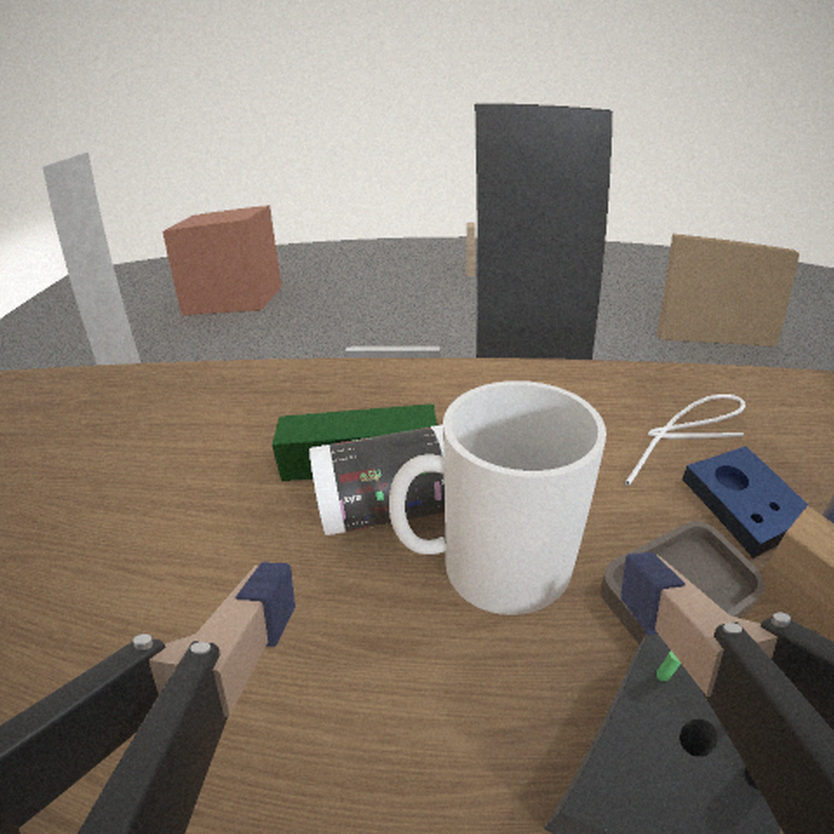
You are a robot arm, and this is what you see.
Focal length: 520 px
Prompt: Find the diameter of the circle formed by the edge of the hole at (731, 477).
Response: 1.3 inches

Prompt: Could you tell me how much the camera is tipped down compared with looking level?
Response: 34°

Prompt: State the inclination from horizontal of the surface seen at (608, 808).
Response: 0°

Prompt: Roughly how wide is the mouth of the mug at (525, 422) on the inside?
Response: 3.3 inches

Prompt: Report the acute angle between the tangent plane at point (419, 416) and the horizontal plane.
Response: 0°

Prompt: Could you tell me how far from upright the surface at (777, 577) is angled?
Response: 0°

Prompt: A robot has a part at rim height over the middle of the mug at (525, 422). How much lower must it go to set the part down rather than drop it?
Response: 4.8 inches

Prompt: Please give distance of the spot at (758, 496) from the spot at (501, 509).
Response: 10.5 inches

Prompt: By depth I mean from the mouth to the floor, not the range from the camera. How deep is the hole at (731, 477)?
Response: 0.4 inches

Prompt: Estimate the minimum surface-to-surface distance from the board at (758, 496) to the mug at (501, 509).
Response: 5.5 inches

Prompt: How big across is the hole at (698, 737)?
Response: 0.9 inches

